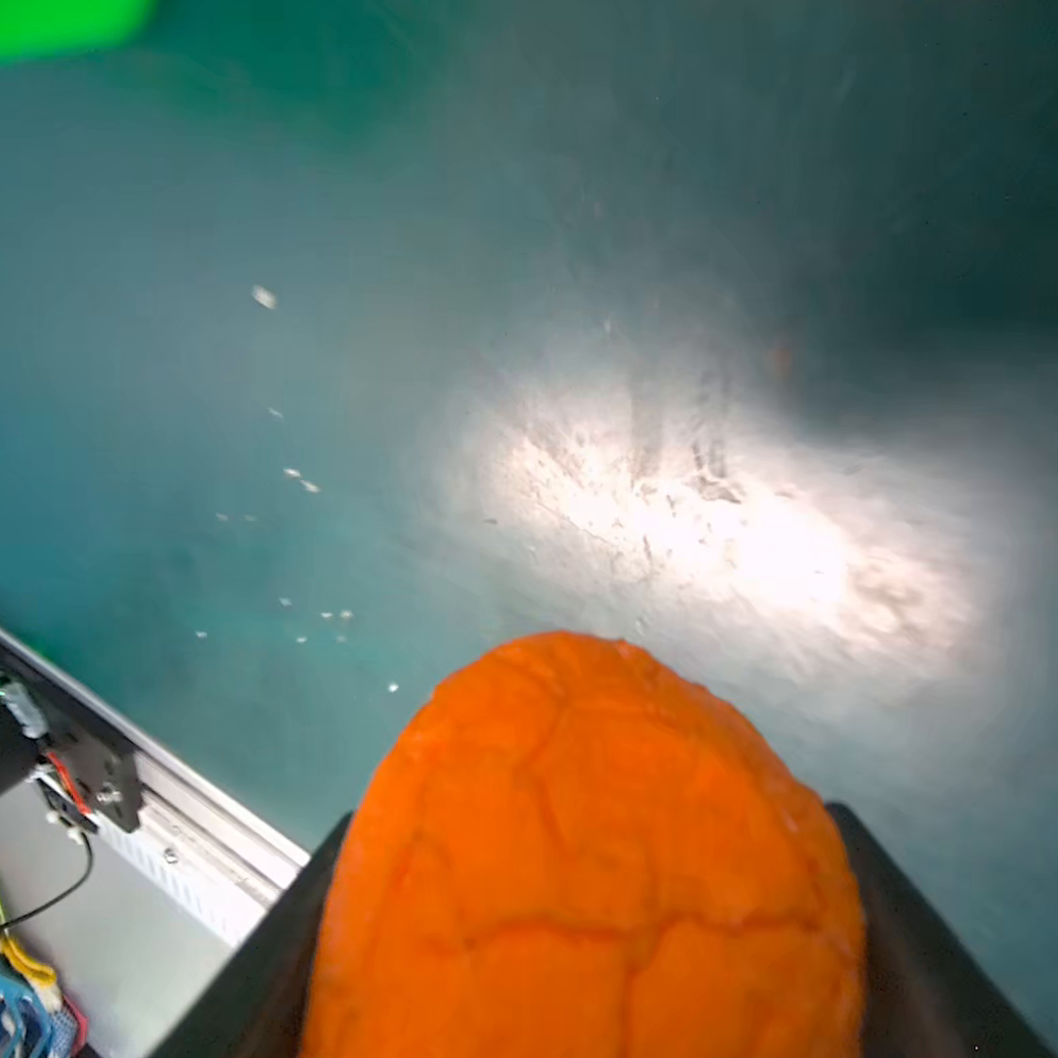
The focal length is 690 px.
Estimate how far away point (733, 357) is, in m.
0.165
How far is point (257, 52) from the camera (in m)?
0.201
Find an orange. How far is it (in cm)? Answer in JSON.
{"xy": [594, 924], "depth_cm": 6.2}
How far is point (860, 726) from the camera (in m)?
0.181
